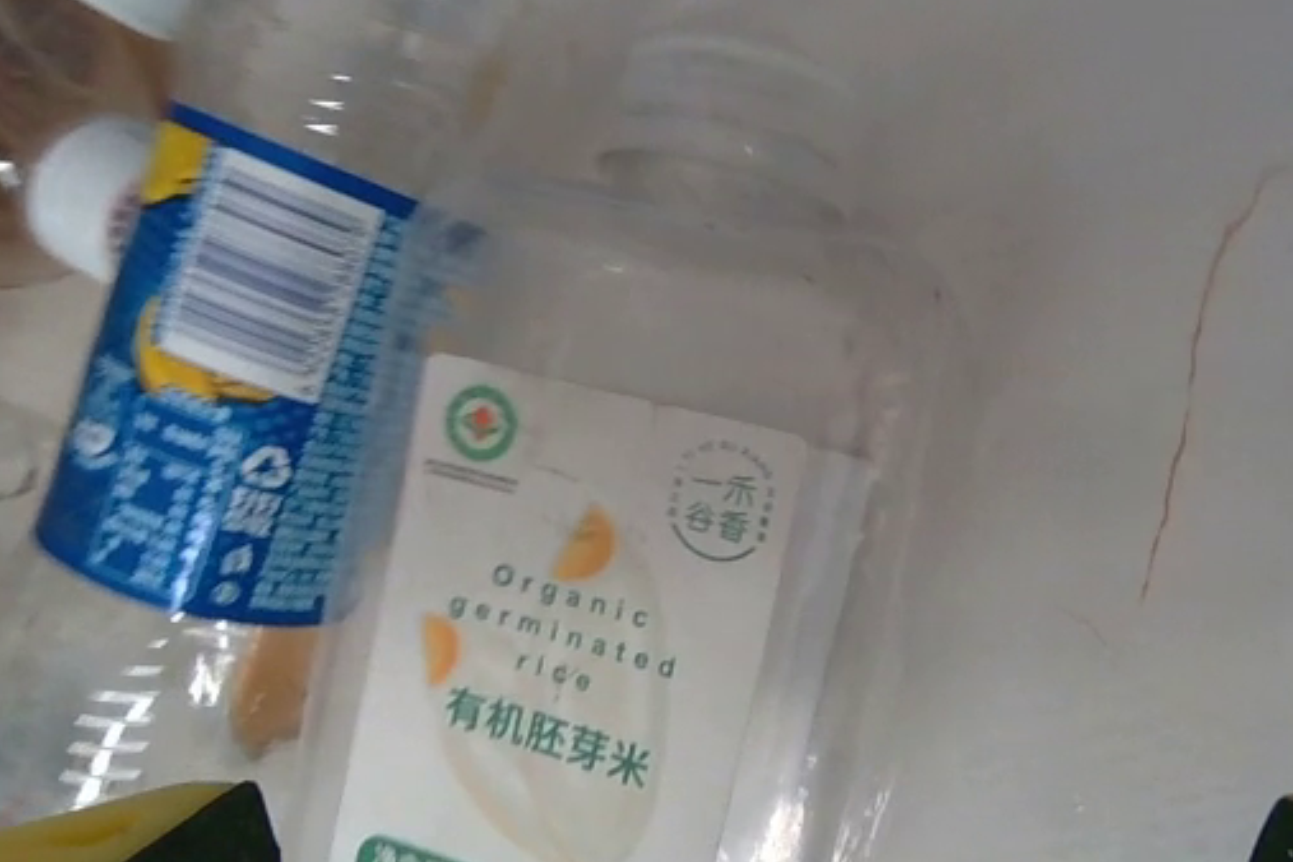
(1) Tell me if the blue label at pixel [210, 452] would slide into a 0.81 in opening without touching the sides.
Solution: No.
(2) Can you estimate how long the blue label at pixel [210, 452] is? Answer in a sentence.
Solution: At its longest, the blue label at pixel [210, 452] measures roughly 2.9 in.
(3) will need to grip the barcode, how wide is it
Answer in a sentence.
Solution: The width of the barcode is 1.0 in.
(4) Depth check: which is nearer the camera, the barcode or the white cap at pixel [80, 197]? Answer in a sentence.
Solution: Depth-wise, of the barcode and the white cap at pixel [80, 197], the nearer is the barcode.
